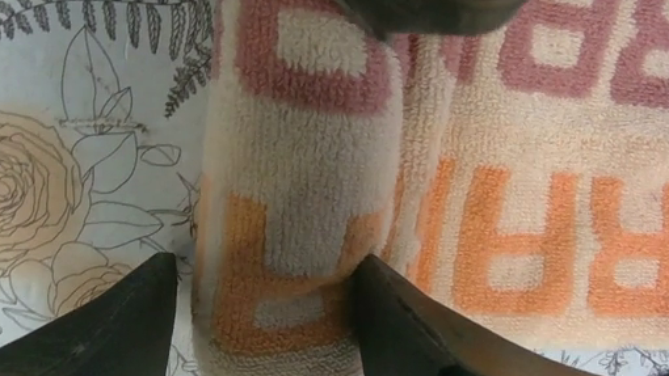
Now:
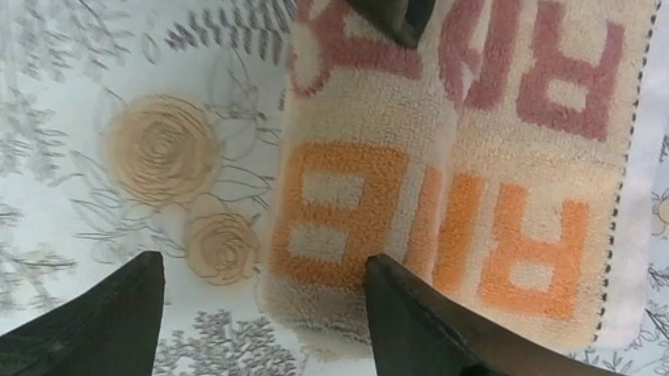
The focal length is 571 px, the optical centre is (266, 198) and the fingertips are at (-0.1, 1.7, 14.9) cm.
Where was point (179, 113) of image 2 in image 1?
[19, 134]
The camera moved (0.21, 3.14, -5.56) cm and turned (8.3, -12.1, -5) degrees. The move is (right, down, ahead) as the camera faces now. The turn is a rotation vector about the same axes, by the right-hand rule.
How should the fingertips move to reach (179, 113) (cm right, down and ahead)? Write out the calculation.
In image 1: (19, 134)
Lens distortion: small
With the camera's turn undone = (19, 134) rotated by (-8.3, 12.1, 5) degrees = (156, 204)
Shift in y = 204 - 113 = 91 px
Pixels from centre = 204 - 198 = 6 px
Depth = (focal length * move down - pixels from centre * move ahead) / shift = (571 * 3.14 - 6 * (-5.56)) / 91 = (1792.94 - (-33.36)) / 91 = 1826.3 / 91 = 20.1 cm
Right of the camera = (x - centre x) * depth / focal length = (179 - 266) * 20.1 / 571 = -3.1 cm
Down from the camera = (y - centre y) * depth / focal length = (113 - 198) * 20.1 / 571 = -3.0 cm
Offset = (right, down, depth) - fingertips = (-3.1, -3.0, 20.1) - (-0.1, 1.7, 14.9) = (-3.0, -4.7, 5.2) cm
Is that point where the fingertips would close? no
